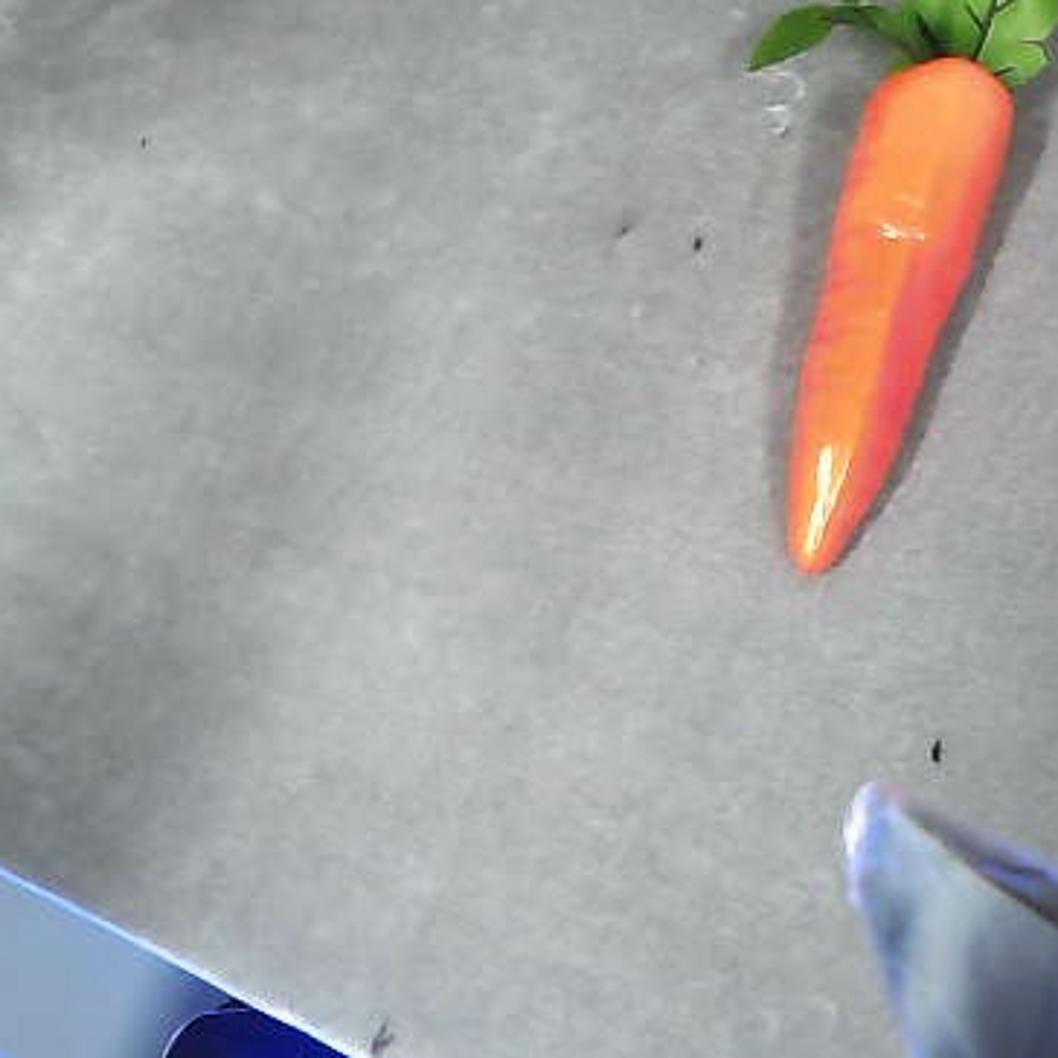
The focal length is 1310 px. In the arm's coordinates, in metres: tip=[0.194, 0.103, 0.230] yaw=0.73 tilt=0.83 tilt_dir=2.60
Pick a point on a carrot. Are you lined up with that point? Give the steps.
Carrot: at (986, 4)
Spot straight below the gripper: (676, 1013)
Gap right in the image ≈ 0.108 m
Gap up in the image ≈ 0.254 m
Image right, in the arm's axes = (cos(yaw), sin(yaw)) = (cos(0.73), sin(0.73)) = (0.745, 0.667)
Image up, in the arm's axes = (-sin(yaw), cos(yaw)) = (-0.667, 0.745)
Move = gap right * image right + gap up * image up = 0.108 * (0.745, 0.667) + 0.254 * (-0.667, 0.745) = (-0.089, 0.261) m
Target = tip + move = (0.194, 0.103) + (-0.089, 0.261) = (0.105, 0.364) m
Length of the move = sqrt((-0.089)^2 + 0.261^2) = 0.276 m
Lined up (within 0.02 m)? 0.276 >= 0.02, so no
